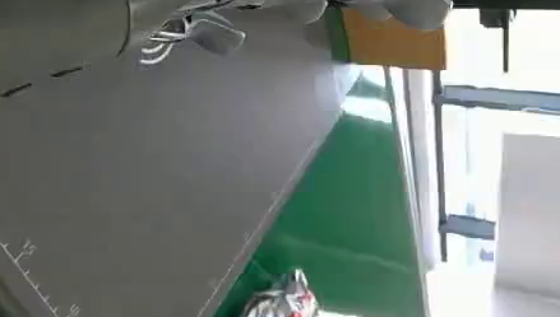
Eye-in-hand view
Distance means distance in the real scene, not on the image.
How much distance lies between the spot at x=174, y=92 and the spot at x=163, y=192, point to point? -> 5.6 centimeters.
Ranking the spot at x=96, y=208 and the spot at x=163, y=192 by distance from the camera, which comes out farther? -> The spot at x=163, y=192.
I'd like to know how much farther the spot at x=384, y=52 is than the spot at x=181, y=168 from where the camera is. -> 22.6 centimeters.
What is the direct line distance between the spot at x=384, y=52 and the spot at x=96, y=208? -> 36.5 centimeters.
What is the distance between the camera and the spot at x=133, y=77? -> 28.0 centimeters.
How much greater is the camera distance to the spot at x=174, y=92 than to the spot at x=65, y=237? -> 5.8 centimeters.
